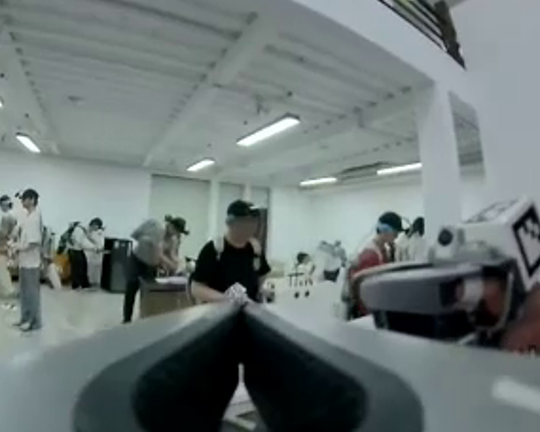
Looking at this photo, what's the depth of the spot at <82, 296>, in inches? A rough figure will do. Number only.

169

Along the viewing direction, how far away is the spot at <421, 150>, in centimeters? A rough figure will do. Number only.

222

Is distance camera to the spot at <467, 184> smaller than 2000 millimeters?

No.

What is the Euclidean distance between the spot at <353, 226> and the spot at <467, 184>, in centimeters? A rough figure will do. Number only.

222

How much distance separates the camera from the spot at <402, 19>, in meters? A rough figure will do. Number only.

1.86

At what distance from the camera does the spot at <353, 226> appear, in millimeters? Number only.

5714

